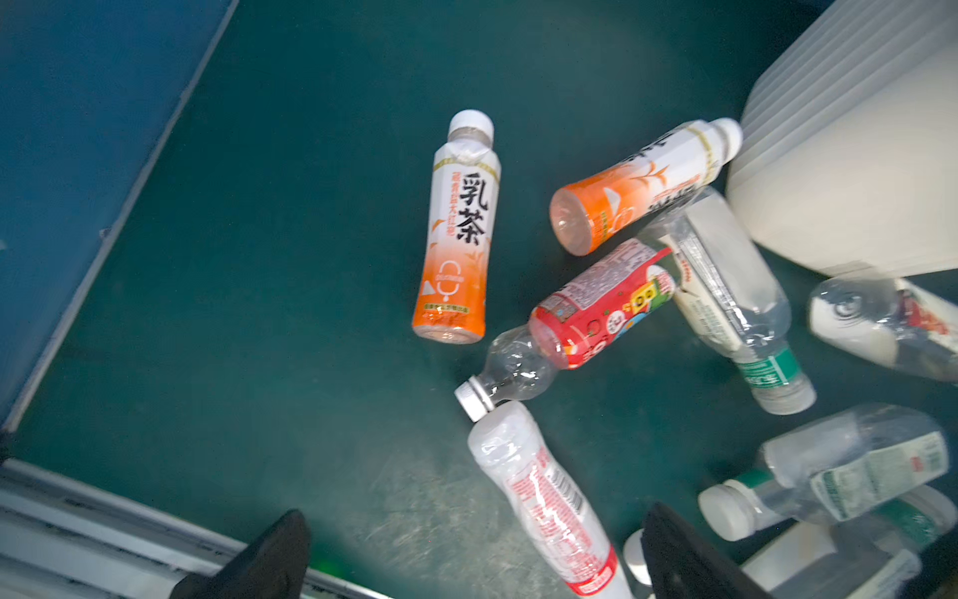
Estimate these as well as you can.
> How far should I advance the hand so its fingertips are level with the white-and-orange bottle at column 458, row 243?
about 20.4 centimetres
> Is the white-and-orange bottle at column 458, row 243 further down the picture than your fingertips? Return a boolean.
false
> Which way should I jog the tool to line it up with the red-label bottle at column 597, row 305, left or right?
right
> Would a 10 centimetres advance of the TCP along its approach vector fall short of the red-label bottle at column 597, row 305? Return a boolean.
true
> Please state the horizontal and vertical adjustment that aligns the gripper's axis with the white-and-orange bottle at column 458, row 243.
left 0.8 centimetres / up 2.1 centimetres
